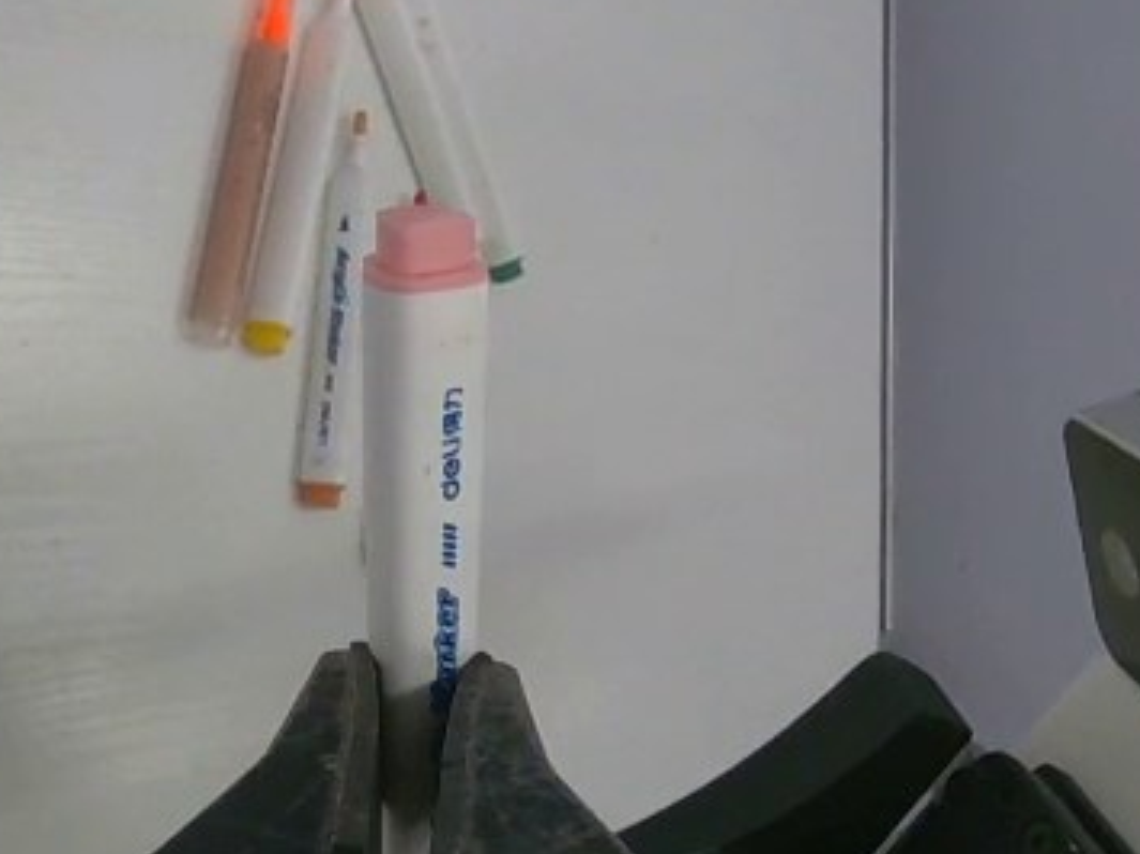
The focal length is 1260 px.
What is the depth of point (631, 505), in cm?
46.9
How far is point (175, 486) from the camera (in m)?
0.32
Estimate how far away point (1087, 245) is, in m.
0.61
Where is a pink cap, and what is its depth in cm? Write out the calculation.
Pixel: (425, 239)
Endpoints: (377, 250), (476, 250)
Size in pixels = 476 - 377 = 99 px
Physical size ~ 1.0 cm
Distance from the camera = focal length * physical size / size in pixels = 1260 * 1.0 / 99 = 12.7 cm
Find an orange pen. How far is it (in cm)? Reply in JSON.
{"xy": [261, 78], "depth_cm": 32.6}
